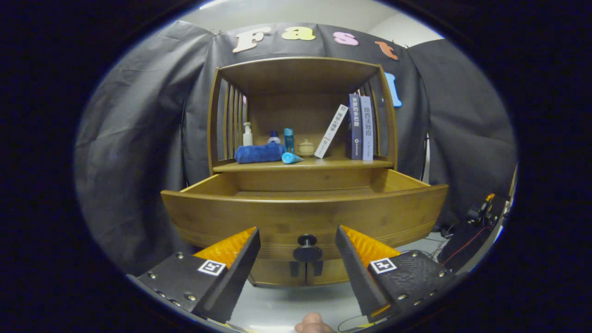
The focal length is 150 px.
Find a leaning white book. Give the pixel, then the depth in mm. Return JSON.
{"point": [331, 131], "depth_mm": 543}
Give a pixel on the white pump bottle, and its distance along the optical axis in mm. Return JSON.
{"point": [248, 135], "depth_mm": 627}
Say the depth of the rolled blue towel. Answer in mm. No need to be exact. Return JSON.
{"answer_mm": 481}
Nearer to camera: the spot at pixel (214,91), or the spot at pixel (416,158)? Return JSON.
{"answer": "spot at pixel (214,91)"}
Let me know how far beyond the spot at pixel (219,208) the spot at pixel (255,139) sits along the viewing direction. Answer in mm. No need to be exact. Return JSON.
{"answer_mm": 539}
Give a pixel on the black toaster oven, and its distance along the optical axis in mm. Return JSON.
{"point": null, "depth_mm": null}
